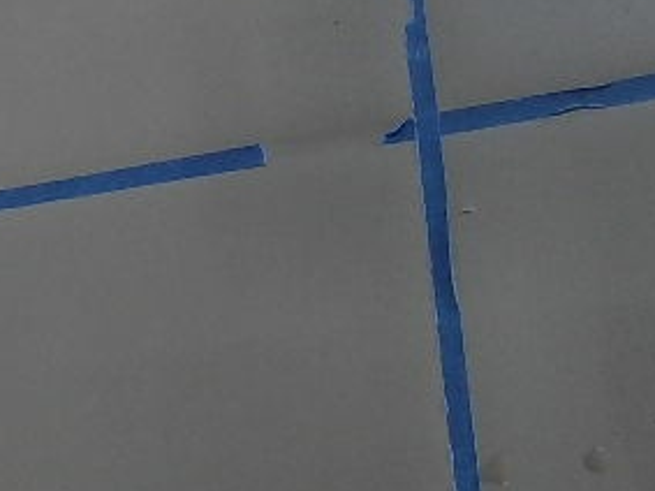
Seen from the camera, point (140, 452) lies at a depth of forty-six centimetres.
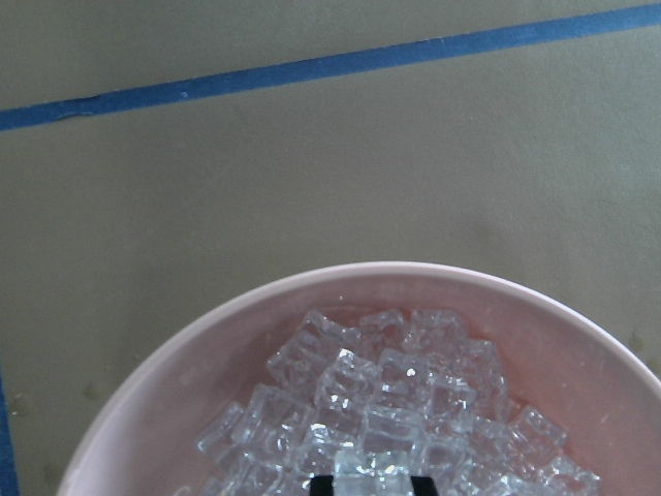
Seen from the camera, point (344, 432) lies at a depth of nineteen centimetres.
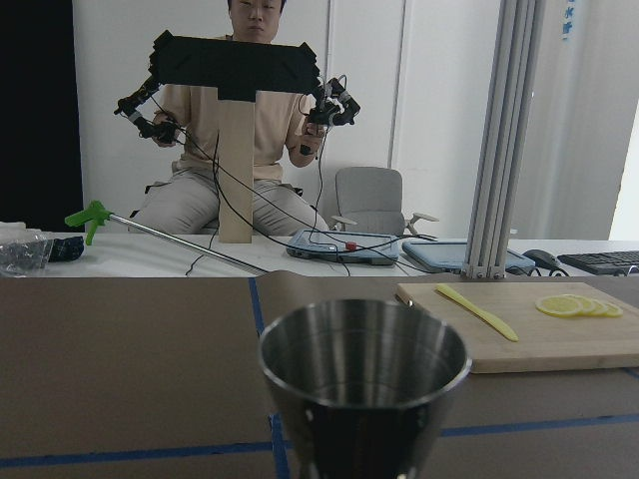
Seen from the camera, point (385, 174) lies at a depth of two hundred sixty-six centimetres.
